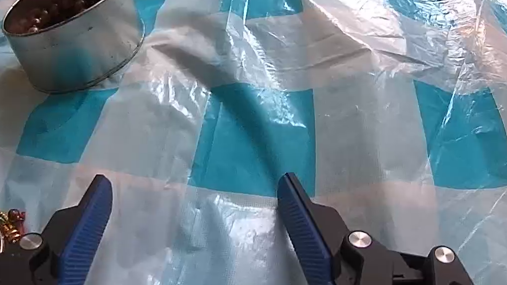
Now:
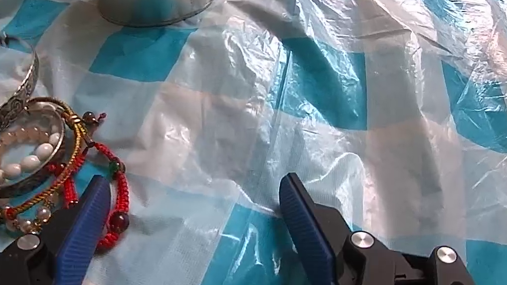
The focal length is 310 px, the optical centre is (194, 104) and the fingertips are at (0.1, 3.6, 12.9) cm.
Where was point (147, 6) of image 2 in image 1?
[65, 70]
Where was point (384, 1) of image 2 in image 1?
[336, 12]
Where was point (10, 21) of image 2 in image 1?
out of view
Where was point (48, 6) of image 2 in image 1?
out of view
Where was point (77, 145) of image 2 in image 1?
[4, 244]
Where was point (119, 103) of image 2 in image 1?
[42, 190]
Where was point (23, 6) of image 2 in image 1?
out of view
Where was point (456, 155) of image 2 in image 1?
[430, 221]
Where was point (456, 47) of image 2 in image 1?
[434, 53]
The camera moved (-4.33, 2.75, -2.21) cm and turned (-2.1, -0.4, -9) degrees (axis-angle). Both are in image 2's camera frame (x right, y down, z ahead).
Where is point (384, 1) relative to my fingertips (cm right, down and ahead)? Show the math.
In image 1: (336, 12)
Lens distortion: too large to triangulate
Depth ≈ 18.4 cm
Right of the camera ≈ 13.7 cm
Down from the camera ≈ -7.4 cm
Offset = (right, down, depth) - fingertips = (13.7, -7.4, 18.4) - (0.1, 3.6, 12.9) = (13.6, -11.0, 5.5) cm
Between the fingers? no
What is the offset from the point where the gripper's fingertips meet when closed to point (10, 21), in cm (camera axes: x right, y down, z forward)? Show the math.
In image 1: out of view, so can't triangulate
Depth ≈ 22.6 cm
Right of the camera ≈ -15.9 cm
Down from the camera ≈ -7.1 cm
Offset = (right, down, depth) - fingertips = (-15.9, -7.1, 22.6) - (0.1, 3.6, 12.9) = (-16.0, -10.7, 9.7) cm
Between the fingers? no
